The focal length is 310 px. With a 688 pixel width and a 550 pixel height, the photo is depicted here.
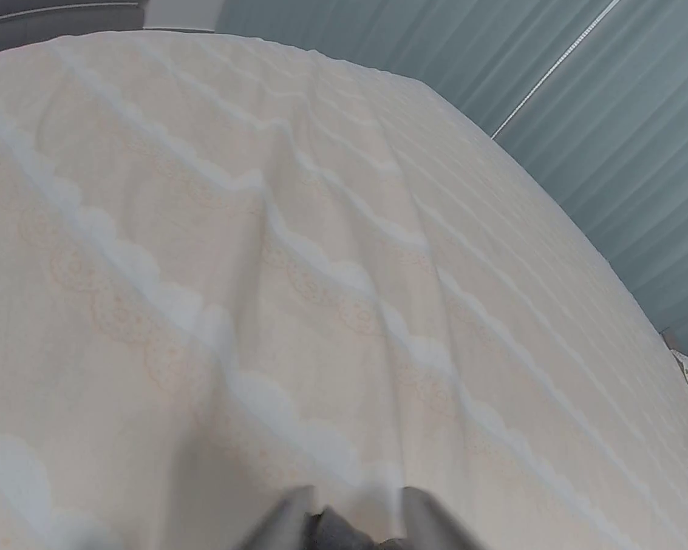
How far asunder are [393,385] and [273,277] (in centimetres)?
7.2

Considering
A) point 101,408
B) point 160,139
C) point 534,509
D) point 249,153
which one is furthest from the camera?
point 249,153

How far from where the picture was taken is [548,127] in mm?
1155

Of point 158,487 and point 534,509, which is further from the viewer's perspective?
point 534,509

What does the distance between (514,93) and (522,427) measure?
1468 mm

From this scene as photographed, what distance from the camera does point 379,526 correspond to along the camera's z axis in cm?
8.7

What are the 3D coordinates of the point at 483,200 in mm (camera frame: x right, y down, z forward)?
(179, -101, 391)

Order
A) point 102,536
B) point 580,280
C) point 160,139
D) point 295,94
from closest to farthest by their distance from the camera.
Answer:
1. point 102,536
2. point 160,139
3. point 295,94
4. point 580,280

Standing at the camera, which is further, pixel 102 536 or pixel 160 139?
pixel 160 139

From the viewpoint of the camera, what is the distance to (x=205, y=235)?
0.138m

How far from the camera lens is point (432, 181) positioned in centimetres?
32.9

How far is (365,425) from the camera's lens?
0.113 metres

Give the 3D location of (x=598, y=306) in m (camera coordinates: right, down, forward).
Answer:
(0.428, 0.037, 0.438)

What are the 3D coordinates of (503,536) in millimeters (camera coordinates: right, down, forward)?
(76, 120, 104)

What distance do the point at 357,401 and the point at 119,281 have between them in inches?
4.07

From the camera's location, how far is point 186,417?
0.280 ft

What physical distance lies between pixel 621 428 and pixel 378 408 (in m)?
0.318

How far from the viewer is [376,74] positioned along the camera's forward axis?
655 mm

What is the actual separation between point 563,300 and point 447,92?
1294mm

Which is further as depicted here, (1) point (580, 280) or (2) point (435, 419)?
(1) point (580, 280)

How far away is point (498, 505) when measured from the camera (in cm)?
11.5

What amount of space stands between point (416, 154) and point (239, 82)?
205 mm

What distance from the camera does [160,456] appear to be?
7.4cm
